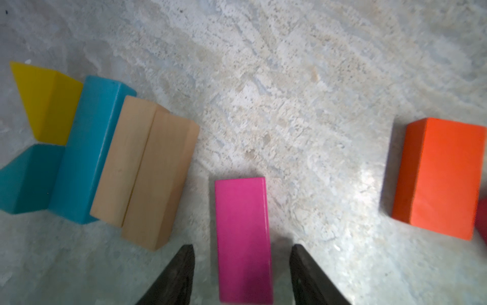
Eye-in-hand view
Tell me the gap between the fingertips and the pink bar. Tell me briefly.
roughly 0.7 inches
